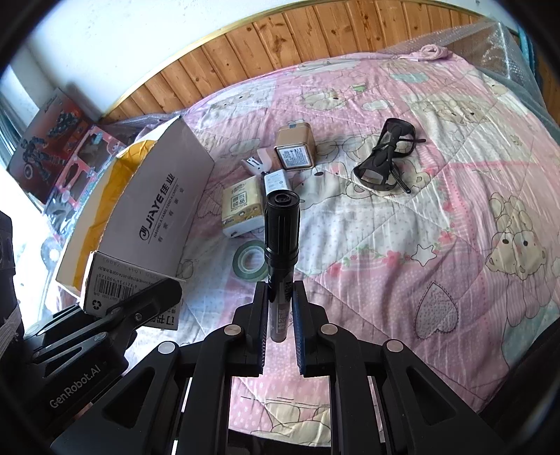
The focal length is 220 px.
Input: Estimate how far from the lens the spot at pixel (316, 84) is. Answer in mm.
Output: Roughly 442 mm
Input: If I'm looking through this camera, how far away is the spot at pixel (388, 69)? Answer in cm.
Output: Roughly 39.3 cm
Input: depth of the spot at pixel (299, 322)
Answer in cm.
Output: Roughly 8.6 cm
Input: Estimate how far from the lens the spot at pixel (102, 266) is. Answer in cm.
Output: Roughly 9.2 cm
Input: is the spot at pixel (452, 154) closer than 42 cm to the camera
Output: Yep
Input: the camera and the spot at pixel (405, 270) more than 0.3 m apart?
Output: Nope
